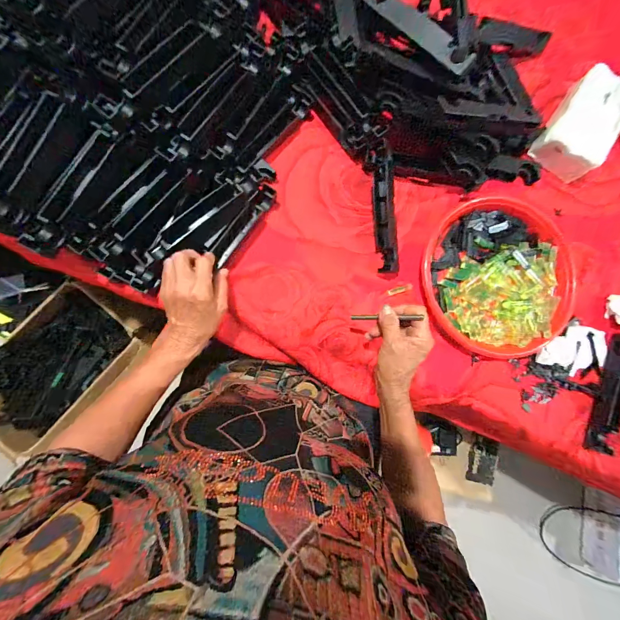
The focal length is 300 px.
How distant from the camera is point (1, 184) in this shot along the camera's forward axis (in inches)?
12.54

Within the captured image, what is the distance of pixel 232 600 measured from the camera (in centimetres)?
15.2

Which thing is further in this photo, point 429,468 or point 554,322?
point 554,322

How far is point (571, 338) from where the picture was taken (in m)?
0.49

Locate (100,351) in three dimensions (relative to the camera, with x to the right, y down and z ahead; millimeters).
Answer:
(-492, 98, 704)

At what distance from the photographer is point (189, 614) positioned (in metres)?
0.14

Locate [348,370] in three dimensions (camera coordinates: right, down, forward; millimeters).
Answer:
(62, 98, 486)

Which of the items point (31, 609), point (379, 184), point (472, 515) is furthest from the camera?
point (472, 515)

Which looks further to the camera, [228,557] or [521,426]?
[521,426]

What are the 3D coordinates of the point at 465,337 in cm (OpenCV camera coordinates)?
(24.5, 4.4, 47.2)

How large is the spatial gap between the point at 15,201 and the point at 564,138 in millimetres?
775

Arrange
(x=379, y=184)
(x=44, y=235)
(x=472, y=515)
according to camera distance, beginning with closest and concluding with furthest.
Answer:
(x=44, y=235) < (x=379, y=184) < (x=472, y=515)

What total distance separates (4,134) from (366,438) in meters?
0.58

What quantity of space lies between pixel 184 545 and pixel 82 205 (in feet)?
1.24

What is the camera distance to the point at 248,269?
0.45 meters

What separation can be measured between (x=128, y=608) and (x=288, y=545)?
8.6cm

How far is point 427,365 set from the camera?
18.64 inches

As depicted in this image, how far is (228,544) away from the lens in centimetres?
17.6

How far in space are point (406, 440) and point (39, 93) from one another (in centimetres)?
57.2

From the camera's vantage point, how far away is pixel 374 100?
1.424 feet

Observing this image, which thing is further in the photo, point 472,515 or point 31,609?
point 472,515

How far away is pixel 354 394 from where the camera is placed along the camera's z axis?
503 millimetres

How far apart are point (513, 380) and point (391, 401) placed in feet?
0.85
